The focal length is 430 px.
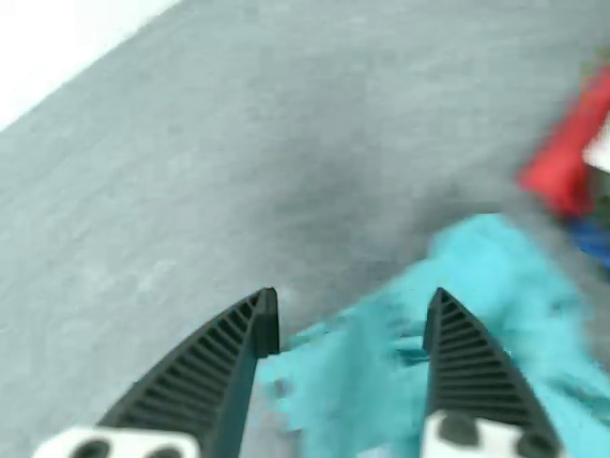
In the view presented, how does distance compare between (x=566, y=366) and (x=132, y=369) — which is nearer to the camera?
(x=566, y=366)

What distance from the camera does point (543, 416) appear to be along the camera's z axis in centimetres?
7.8

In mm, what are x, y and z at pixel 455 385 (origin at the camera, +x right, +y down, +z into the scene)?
(31, 31, 88)

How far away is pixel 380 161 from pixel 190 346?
0.668 ft

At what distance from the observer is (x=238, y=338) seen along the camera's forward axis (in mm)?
106

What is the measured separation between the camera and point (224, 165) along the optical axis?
0.940 feet

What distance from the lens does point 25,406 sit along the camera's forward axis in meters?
0.261

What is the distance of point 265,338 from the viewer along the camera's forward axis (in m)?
0.116

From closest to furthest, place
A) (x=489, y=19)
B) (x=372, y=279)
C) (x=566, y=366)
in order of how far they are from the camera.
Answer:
(x=566, y=366) < (x=372, y=279) < (x=489, y=19)

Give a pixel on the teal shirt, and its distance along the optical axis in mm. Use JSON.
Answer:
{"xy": [496, 285], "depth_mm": 230}

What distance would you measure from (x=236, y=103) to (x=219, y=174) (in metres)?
0.052

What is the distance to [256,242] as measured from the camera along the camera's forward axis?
27.0 centimetres

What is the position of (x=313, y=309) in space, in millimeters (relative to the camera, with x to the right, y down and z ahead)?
(6, 47, 257)

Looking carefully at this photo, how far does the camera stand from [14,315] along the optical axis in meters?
0.276

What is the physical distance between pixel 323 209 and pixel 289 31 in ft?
0.440

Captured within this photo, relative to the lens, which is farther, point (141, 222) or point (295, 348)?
point (141, 222)

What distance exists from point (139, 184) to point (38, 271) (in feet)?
0.280

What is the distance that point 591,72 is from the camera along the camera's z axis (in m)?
0.275
